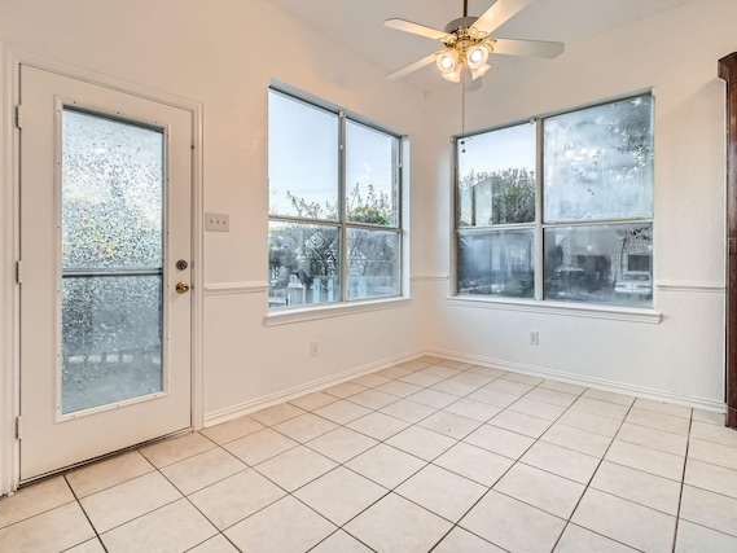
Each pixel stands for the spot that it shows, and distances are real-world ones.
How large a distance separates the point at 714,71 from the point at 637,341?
2052 mm

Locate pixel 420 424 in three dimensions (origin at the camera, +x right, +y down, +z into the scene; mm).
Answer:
(350, 997, 2639)

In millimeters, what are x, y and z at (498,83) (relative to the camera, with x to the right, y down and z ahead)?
(1281, -1908, 3877)

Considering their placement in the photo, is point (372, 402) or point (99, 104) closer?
point (99, 104)

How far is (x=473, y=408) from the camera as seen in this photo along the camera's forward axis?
2.92 meters

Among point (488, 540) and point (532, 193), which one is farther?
point (532, 193)

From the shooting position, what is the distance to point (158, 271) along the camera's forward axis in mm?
2358

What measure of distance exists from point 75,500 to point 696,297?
407 centimetres

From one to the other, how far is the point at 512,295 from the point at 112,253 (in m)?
3.45

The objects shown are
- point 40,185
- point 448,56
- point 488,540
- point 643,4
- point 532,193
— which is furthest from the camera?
point 532,193

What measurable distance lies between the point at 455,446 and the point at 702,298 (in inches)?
87.3

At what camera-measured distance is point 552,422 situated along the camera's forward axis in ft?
8.78

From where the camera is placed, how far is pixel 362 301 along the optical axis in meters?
3.86

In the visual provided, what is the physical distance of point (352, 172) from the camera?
3.81m

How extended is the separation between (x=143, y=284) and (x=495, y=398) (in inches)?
105

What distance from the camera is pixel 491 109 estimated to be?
3956 mm

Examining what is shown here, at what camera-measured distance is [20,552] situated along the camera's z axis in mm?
1448

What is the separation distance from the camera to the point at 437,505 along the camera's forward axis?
69.3 inches

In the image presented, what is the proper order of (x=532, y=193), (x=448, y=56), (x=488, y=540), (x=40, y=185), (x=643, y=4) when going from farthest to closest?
(x=532, y=193) > (x=643, y=4) > (x=448, y=56) > (x=40, y=185) > (x=488, y=540)

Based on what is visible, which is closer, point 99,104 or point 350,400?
point 99,104

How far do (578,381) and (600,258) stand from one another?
1.11 meters

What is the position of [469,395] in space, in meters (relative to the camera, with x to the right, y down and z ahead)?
(0.83, 0.97, 3.20)

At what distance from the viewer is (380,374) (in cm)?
378
